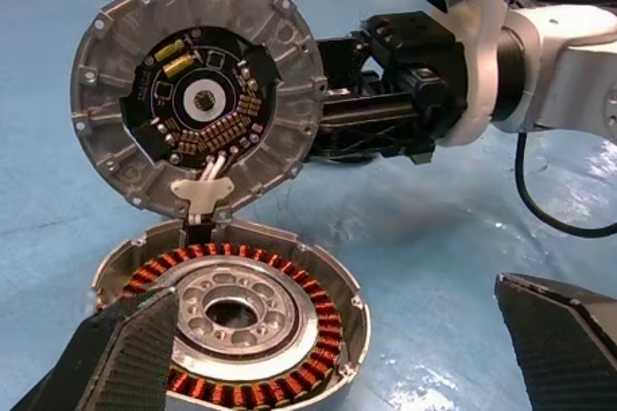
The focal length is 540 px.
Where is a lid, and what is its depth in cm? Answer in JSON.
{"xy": [198, 78], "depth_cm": 18.1}
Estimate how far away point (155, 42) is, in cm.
16.8
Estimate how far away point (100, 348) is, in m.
0.076
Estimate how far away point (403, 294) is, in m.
0.235
